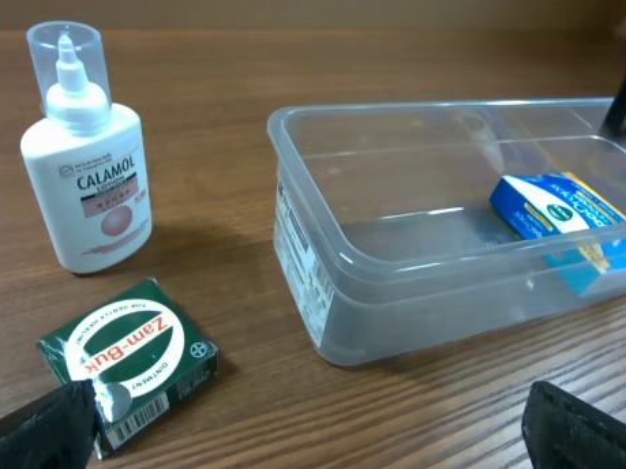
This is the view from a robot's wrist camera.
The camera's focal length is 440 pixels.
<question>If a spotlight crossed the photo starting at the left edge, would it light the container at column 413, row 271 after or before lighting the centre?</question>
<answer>After.</answer>
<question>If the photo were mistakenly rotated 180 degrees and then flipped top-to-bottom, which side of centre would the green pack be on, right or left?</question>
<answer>Right.</answer>
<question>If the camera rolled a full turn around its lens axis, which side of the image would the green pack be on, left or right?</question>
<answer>Left.</answer>
